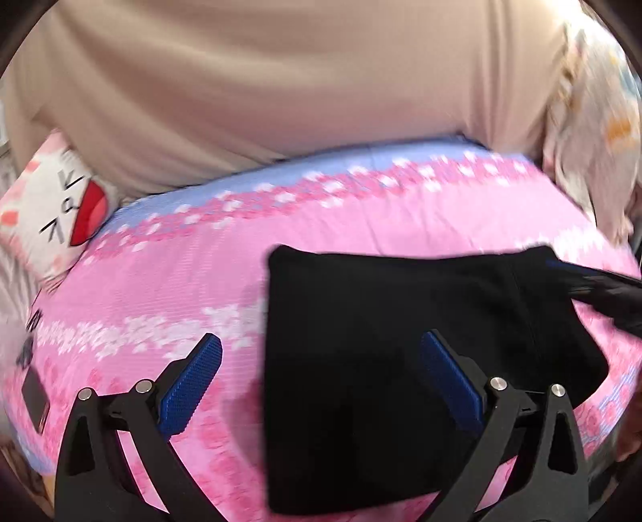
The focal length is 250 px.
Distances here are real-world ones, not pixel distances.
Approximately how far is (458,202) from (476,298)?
24.6 centimetres

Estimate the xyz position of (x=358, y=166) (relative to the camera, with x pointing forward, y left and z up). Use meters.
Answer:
(0.483, -0.081, 0.199)

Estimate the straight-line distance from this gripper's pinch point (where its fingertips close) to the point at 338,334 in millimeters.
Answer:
59

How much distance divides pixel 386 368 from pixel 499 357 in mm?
95

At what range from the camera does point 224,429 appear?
168mm

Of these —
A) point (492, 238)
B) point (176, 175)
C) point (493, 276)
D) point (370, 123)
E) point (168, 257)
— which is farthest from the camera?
point (176, 175)

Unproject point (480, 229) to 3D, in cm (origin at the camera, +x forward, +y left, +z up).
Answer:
(30.9, -23.8, 4.7)

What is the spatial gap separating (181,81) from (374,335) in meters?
0.479

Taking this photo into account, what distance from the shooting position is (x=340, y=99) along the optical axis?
375 mm

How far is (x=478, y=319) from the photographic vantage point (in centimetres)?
17.2

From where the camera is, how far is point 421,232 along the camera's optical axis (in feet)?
1.046

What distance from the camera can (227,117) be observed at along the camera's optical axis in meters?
0.383

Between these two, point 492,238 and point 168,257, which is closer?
point 492,238

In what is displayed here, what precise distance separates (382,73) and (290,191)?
285 mm

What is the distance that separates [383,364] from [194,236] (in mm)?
361

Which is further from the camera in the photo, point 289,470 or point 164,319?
point 164,319

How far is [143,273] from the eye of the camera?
33.3cm

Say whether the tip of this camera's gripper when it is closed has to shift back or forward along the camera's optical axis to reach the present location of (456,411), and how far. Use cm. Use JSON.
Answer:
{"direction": "back", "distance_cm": 6.2}

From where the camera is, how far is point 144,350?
23.0 centimetres

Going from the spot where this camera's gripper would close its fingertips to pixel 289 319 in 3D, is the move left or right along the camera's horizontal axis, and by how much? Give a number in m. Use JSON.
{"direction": "left", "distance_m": 0.025}

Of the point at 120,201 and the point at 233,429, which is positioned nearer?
the point at 233,429

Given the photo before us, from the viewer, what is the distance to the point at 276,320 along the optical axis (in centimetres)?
20.1

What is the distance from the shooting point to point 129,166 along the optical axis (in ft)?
1.446

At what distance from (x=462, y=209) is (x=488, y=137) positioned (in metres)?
0.321

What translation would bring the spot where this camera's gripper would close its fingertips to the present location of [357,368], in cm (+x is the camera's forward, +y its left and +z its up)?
(3.4, -2.7, -4.1)

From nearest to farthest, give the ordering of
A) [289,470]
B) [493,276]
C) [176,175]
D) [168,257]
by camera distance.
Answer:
[289,470], [493,276], [168,257], [176,175]

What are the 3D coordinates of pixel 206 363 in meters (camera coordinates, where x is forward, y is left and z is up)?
(0.096, 0.051, -0.045)
